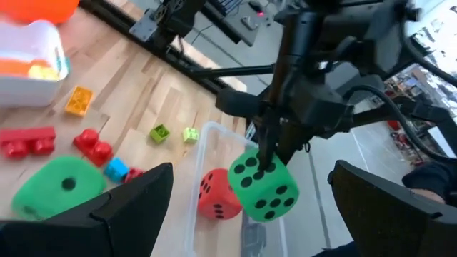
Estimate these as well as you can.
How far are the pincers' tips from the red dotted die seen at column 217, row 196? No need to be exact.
It measures 35 centimeters.
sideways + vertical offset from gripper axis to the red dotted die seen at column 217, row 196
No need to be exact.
You'd move 4 centimeters to the left and 21 centimeters down.
